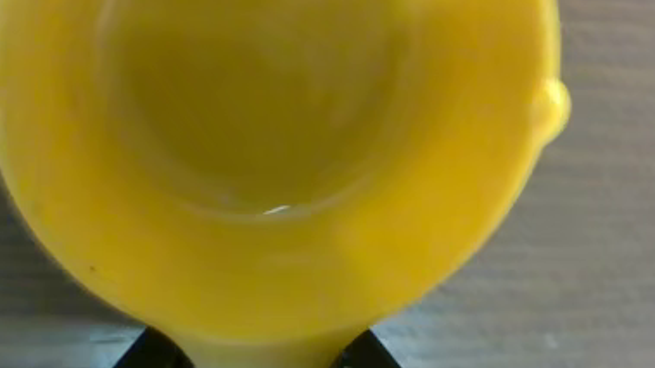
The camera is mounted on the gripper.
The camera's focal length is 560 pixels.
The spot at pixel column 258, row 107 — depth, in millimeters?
90 mm
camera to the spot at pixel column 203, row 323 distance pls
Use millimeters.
77 mm
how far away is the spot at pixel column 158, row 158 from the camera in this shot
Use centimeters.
8.7 cm
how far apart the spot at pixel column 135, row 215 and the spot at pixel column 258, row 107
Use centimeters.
2.6 cm
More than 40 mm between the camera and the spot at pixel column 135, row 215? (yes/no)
yes
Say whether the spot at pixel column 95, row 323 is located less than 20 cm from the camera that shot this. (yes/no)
yes
